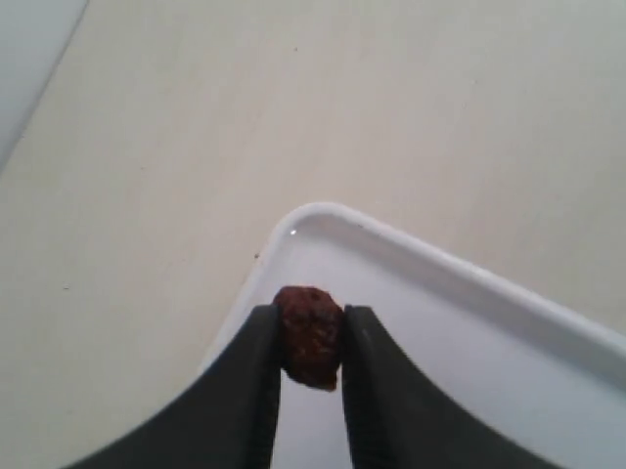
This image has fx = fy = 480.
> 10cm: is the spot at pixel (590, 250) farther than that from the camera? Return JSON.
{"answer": true}
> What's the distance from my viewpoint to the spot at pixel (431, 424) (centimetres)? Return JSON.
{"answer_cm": 6.9}
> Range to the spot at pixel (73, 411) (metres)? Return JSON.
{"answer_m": 0.275}
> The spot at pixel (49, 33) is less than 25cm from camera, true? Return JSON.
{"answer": false}
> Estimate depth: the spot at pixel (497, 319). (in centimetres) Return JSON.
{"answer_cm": 23.3}
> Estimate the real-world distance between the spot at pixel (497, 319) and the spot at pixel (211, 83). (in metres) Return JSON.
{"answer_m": 0.213}
